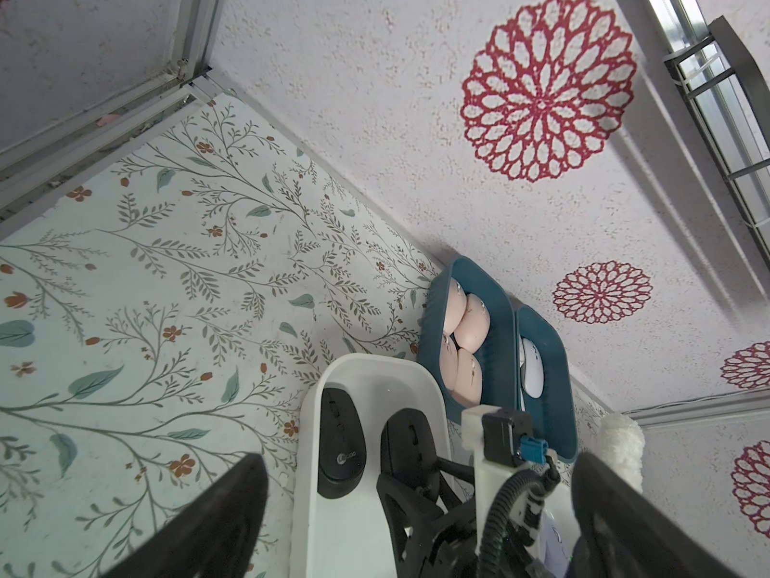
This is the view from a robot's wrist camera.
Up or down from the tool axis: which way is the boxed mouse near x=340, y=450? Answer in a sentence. In gripper coordinates, pointing straight at the boxed mouse near x=340, y=450 requires the gripper to move down.
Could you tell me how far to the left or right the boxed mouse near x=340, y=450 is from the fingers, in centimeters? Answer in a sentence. The left/right displacement of the boxed mouse near x=340, y=450 relative to the tool tip is 8.2 centimeters to the left.
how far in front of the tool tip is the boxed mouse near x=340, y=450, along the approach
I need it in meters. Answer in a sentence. The along-axis distance from the fingertips to the boxed mouse near x=340, y=450 works out to 0.152 meters.
